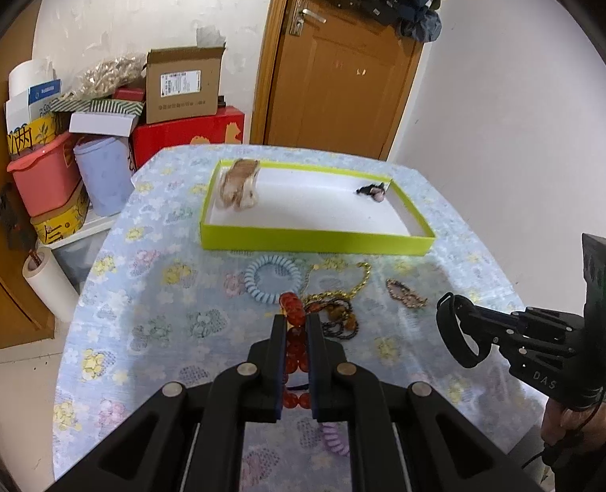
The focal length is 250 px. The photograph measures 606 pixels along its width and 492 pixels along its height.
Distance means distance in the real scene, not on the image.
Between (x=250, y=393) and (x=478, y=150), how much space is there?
1423mm

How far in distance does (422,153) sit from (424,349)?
1452 mm

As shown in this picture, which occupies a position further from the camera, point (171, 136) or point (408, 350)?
point (171, 136)

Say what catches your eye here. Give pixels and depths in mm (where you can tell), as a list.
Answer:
- white paper roll [50,283]
- red carton [187,134]: 696 mm
- brown wooden door [338,68]: 903 mm
- pink plastic tub [44,172]
- open brown cardboard box [184,86]: 589 mm
- lilac cylindrical bin [102,176]: 527 mm

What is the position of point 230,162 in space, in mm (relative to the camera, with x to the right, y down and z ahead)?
(-103, -122, 329)

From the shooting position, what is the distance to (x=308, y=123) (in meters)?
1.051

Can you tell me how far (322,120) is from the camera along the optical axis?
1.075 m

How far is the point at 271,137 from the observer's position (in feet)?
3.331

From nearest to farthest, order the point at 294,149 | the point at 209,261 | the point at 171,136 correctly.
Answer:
the point at 209,261
the point at 294,149
the point at 171,136

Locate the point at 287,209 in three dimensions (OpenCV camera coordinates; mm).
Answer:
(-20, -48, 316)

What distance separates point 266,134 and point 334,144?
15.43 inches

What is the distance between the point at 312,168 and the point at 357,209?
0.306ft

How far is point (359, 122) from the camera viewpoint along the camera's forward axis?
1.191m

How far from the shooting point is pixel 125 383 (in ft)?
0.407

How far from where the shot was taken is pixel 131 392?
0.397ft

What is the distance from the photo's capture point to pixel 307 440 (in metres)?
0.128

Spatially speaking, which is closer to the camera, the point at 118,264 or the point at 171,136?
the point at 118,264

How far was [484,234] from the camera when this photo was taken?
105.8 cm
